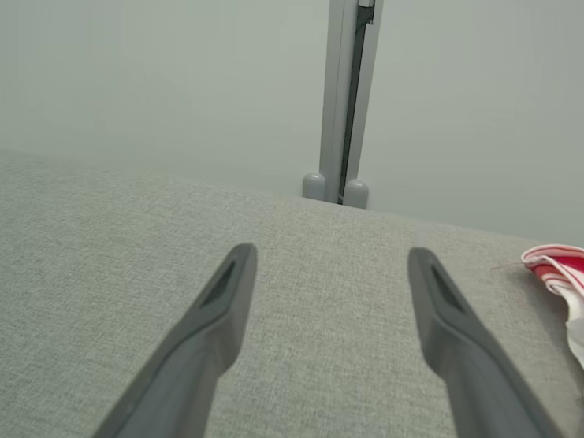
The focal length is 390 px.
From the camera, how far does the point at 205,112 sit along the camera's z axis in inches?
24.67

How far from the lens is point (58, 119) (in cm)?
73.1

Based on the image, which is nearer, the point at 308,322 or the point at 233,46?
the point at 308,322

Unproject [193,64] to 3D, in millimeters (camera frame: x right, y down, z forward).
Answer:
(-143, -225, 590)

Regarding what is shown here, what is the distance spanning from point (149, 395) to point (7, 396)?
155 millimetres

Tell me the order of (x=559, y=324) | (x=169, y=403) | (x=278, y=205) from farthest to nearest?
(x=278, y=205) > (x=559, y=324) > (x=169, y=403)

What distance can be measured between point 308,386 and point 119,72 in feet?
2.03

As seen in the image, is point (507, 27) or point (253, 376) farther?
point (507, 27)

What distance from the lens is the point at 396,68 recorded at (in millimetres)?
501

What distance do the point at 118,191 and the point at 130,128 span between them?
40.1 cm

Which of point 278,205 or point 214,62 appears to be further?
point 214,62

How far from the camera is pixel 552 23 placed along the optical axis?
414mm

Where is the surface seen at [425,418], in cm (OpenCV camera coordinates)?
(6.0, 9.1, 16.4)

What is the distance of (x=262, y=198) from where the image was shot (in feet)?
1.11

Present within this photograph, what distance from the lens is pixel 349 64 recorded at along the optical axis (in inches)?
20.70

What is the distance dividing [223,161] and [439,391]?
0.55 m

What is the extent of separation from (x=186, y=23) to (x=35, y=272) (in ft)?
1.45

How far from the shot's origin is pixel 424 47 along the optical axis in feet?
1.56

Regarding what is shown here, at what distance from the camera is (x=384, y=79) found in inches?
20.24

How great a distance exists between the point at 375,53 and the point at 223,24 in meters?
0.21

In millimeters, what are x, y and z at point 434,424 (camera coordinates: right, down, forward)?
(63, 92, 162)

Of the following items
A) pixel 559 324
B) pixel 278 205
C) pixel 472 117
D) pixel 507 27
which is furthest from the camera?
pixel 472 117

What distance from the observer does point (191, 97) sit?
0.62 metres
